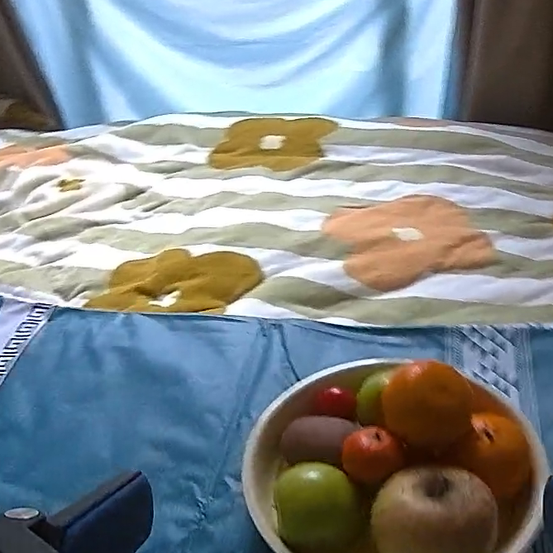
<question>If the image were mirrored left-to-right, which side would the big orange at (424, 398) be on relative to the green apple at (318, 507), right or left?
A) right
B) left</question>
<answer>B)</answer>
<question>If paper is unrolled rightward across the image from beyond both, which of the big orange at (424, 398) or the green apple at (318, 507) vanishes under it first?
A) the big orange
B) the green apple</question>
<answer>B)</answer>
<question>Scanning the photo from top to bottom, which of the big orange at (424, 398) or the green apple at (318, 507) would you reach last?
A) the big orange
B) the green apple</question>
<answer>B)</answer>
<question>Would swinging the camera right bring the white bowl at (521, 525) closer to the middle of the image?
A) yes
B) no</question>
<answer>A)</answer>
